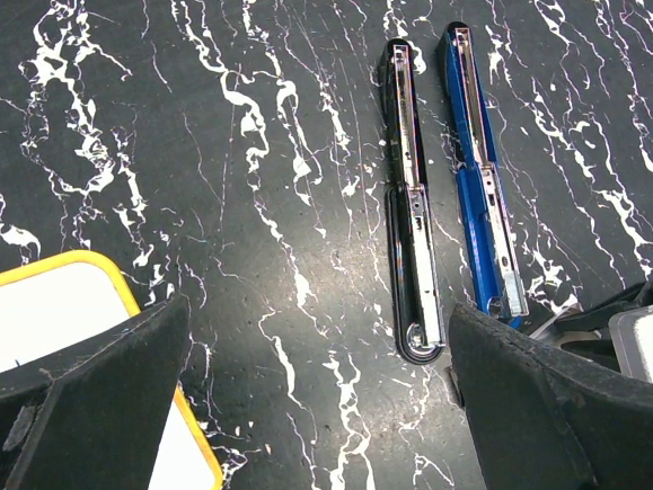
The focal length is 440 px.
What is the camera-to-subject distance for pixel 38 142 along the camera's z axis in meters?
0.380

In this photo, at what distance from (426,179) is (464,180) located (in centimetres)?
4.6

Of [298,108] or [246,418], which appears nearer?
[246,418]

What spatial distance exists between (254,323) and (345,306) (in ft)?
0.261

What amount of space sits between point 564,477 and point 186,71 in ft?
1.386

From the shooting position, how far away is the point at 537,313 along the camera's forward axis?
40.3 centimetres

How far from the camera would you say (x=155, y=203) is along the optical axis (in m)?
0.382

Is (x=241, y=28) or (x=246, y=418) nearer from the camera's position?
(x=246, y=418)

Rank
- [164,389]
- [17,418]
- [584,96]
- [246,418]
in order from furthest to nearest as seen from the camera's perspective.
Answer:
[584,96], [246,418], [164,389], [17,418]

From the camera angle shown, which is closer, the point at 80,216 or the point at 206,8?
the point at 80,216

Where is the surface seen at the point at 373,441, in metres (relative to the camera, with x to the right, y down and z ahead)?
(0.040, 0.165, 0.367)

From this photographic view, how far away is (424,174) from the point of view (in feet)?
1.268

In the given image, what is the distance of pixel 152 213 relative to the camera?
14.96 inches

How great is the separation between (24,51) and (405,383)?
1.472 ft

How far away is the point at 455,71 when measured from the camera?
0.411 m

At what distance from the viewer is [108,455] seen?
9.4 centimetres

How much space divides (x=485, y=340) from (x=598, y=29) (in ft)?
1.627

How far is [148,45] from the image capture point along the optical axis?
40.7 centimetres

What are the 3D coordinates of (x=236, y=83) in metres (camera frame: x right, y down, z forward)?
(-0.083, -0.149, 0.410)

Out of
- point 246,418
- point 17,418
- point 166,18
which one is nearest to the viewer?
point 17,418

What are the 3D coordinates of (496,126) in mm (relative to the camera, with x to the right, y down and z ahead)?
(165, -115, 433)

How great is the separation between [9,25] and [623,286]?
0.615 meters

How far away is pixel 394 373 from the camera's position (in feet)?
1.243
